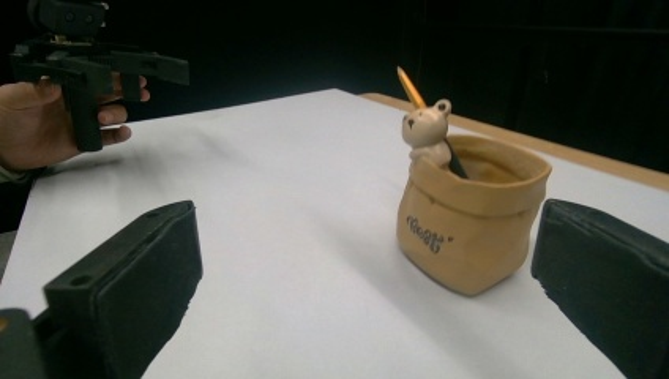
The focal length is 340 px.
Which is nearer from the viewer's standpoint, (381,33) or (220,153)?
(220,153)

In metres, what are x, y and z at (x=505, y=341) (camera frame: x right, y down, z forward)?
(0.092, 0.082, 0.183)

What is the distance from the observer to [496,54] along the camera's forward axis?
4.630 feet

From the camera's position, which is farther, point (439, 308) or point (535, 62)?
point (535, 62)

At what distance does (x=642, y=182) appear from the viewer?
1.208 ft

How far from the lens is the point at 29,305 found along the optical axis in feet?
0.695

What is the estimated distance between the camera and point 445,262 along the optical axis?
203 millimetres

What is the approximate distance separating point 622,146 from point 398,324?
202.6 cm

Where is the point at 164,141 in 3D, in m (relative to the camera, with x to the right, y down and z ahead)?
(-0.231, -0.065, 0.467)

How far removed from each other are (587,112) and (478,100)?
25.71 inches

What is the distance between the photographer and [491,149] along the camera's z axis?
228 mm

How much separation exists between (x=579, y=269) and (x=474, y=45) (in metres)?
1.616

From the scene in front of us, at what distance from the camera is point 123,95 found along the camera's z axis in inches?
14.77

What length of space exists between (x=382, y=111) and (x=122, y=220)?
0.408m

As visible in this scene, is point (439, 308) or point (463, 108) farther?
point (463, 108)

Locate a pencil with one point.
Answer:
[411, 87]

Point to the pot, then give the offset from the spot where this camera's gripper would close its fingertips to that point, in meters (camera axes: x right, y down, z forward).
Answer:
(469, 221), offset (0.064, 0.011, 0.072)

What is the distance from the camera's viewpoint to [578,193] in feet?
1.055

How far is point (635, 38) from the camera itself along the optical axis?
2.844ft
